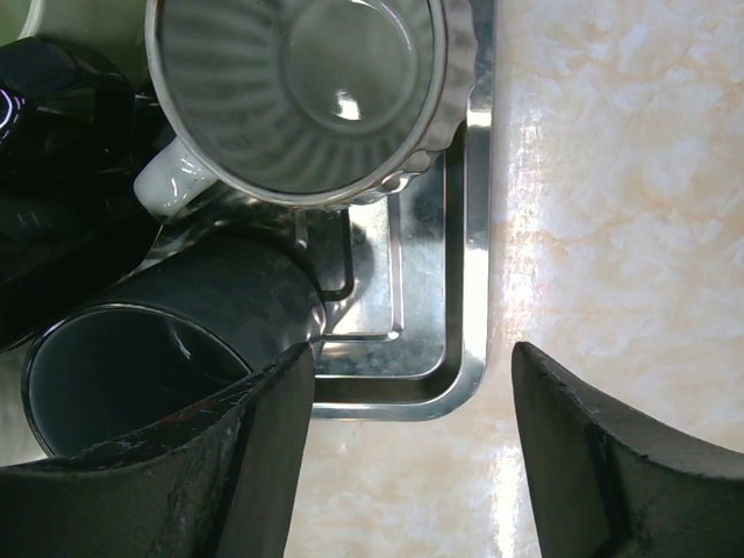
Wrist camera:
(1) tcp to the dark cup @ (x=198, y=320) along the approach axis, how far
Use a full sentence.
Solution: Along where the gripper points, the separation between its tips and the dark cup @ (x=198, y=320) is 1.4 cm.
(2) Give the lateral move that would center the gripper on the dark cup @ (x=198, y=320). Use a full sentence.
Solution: In the left-right direction, the dark cup @ (x=198, y=320) is displaced from the claw by 6.9 cm to the left.
